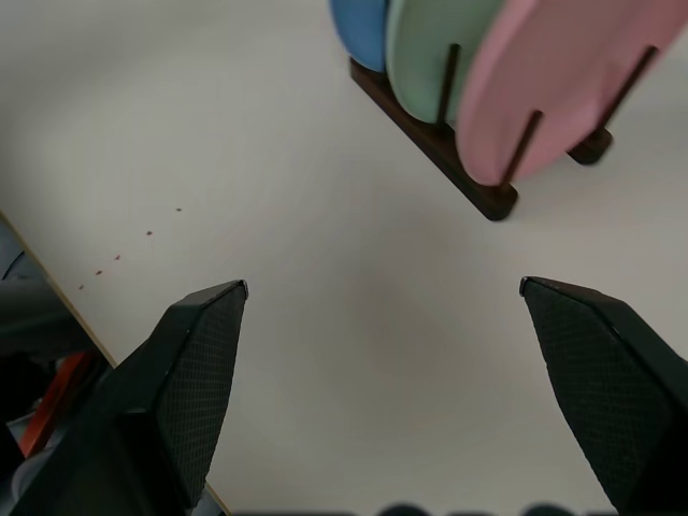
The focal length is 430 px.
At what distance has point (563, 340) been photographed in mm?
88

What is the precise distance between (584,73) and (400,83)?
0.371ft

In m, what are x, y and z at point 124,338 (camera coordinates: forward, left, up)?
(0.294, 0.149, -0.055)

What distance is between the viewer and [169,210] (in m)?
0.337

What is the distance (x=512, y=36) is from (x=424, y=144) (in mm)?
145

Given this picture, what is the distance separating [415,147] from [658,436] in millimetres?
304

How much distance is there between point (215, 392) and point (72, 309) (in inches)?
11.08

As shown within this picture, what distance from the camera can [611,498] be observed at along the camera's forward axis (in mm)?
72

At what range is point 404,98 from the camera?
0.967 ft

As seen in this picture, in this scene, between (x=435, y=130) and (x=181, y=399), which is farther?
(x=435, y=130)

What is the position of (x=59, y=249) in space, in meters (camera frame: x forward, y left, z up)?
(0.328, 0.217, 0.007)

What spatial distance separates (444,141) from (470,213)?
5.9 cm

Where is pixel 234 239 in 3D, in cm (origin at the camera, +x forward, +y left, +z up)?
(31.6, 7.7, 1.5)

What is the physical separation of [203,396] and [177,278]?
0.251m

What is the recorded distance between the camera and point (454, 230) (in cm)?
30.9

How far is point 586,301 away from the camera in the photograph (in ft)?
0.264

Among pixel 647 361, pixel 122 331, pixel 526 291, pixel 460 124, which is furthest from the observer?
pixel 122 331

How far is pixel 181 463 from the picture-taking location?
0.217 ft

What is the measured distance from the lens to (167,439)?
0.062 meters

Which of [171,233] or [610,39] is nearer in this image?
[610,39]

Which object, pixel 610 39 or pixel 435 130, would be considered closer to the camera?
pixel 610 39

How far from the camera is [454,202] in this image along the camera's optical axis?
1.049ft

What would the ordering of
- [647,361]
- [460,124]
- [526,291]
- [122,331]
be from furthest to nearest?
1. [122,331]
2. [460,124]
3. [526,291]
4. [647,361]
